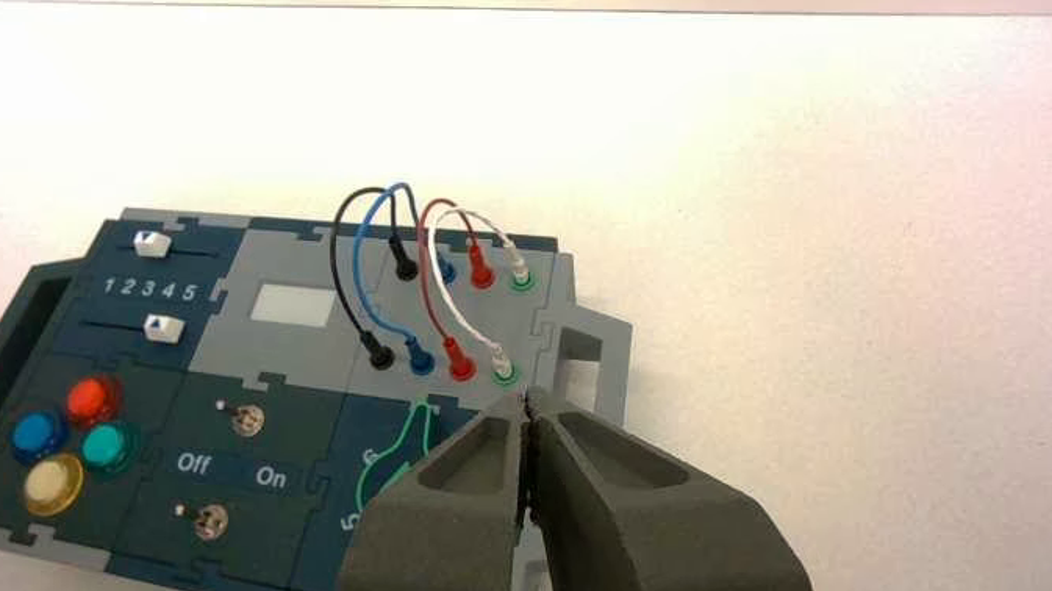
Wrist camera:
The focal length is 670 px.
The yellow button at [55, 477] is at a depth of 350mm.
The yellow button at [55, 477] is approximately 29mm in width.
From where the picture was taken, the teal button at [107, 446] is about 353mm away.
